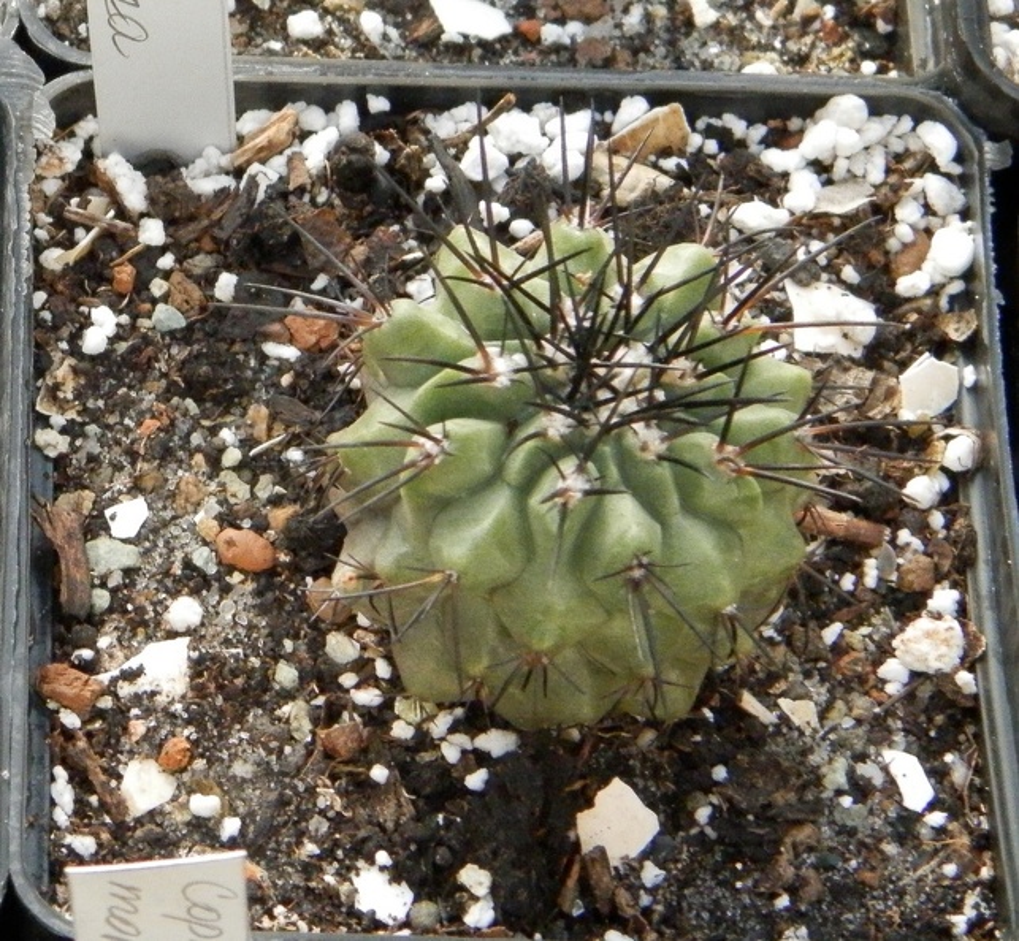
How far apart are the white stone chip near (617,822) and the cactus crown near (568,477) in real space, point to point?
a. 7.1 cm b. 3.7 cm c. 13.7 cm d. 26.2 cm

b

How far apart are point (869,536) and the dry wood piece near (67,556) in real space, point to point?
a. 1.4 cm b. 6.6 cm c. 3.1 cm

b

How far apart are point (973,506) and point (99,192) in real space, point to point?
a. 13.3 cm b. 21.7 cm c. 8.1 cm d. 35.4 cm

c

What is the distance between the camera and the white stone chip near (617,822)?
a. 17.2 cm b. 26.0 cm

a

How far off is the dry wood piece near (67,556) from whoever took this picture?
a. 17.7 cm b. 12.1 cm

a

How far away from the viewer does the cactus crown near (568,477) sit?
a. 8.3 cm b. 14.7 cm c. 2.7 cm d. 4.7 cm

b

